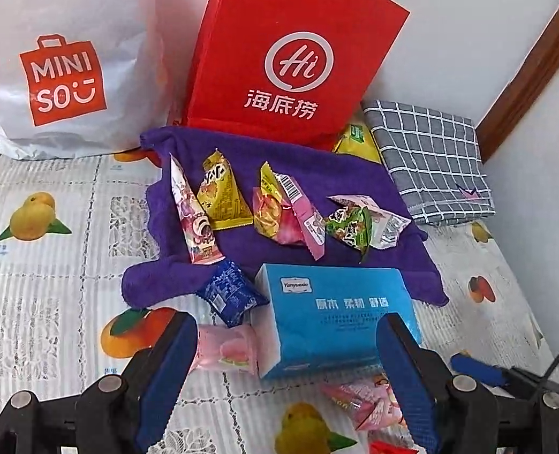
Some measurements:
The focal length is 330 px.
<question>What is the distance between the camera and the red paper bag located at (293, 60)?</question>
<answer>About 35.4 cm</answer>
<question>How far does the camera sit from the dark blue packet located at (228, 290)?</question>
<answer>About 26.6 cm</answer>
<question>Now determine: the purple towel located at (346, 178) or the blue tissue box located at (330, 322), which is farther from the camera?</question>
<answer>The purple towel</answer>
<question>depth from camera for the grey checked cushion located at (432, 167)</question>
<answer>About 56.0 cm</answer>
<question>How far does the camera sit from the pink packet located at (223, 349)?</question>
<answer>About 25.1 cm</answer>
<question>Camera-to-white plastic bag located at (62, 38) range?</question>
<answer>About 22.0 cm</answer>
